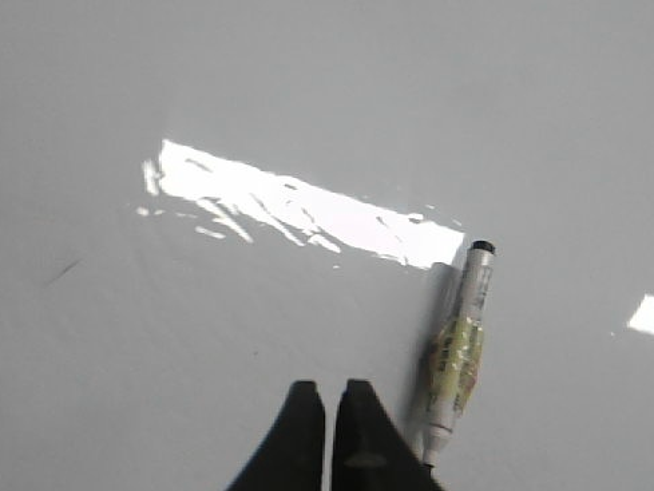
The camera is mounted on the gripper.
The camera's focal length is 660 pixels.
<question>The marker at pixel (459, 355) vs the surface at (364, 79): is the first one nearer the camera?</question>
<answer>yes</answer>
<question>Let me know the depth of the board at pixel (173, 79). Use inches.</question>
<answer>13.4 in</answer>
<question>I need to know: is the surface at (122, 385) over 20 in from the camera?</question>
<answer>no</answer>
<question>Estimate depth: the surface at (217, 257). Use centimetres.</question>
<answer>32.0 cm</answer>
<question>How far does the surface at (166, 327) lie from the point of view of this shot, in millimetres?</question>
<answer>300 mm</answer>
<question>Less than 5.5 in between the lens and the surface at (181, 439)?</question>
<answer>no</answer>
